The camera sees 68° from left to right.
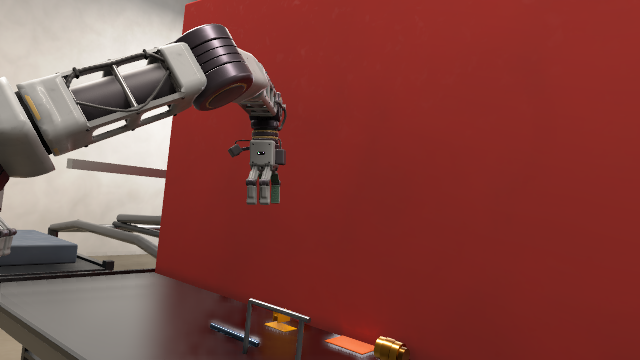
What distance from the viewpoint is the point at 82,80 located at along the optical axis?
21.172 ft

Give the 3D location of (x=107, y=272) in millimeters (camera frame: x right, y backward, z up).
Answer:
(-789, -1752, -343)

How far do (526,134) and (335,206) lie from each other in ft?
1.784

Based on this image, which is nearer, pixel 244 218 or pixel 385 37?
pixel 385 37

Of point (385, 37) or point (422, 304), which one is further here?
point (385, 37)

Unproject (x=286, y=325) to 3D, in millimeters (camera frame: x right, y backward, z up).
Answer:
(-94, -1328, -409)

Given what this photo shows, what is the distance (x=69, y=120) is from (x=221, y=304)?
1.040 m

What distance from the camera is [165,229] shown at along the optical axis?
187.3cm

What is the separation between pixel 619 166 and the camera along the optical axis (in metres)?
0.917

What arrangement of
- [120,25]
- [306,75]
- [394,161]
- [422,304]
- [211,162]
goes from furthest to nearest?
[120,25] → [211,162] → [306,75] → [394,161] → [422,304]

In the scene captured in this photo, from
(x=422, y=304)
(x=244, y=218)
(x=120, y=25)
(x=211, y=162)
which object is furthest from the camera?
(x=120, y=25)

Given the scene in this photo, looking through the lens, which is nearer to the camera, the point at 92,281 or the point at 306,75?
the point at 306,75

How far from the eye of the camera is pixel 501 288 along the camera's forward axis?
40.83 inches

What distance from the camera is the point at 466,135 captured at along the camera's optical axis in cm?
111.9

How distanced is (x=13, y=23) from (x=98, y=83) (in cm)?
647.6

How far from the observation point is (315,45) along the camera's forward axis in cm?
145.1

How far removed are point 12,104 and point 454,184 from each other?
89.8cm

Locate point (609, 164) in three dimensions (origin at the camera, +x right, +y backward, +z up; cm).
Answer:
(56.9, -92.8, 3.0)

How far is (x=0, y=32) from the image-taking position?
5688 millimetres

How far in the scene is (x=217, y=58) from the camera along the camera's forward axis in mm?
683

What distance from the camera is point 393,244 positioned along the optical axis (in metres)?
1.217

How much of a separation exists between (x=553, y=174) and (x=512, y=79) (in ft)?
0.765

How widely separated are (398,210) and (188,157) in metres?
0.944
